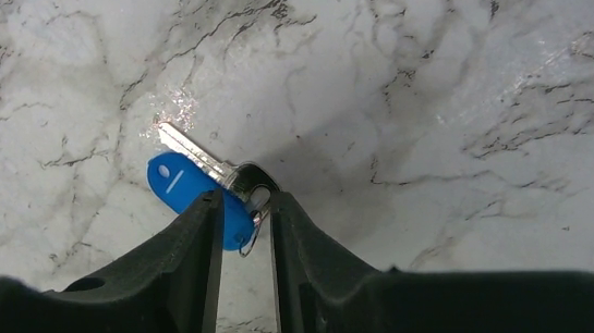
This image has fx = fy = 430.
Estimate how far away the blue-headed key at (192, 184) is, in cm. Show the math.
Actual size ≈ 5.1 cm
Opposite edges: (148, 163), (264, 218)
Size in the image = √((264 - 148)² + (218 - 163)²) = 128 px
Depth = focal length × actual size / size in the image = 430 × 5.1 / 128 = 17.1 cm
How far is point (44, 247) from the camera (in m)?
0.20
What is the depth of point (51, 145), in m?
0.18
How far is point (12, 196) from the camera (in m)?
0.19
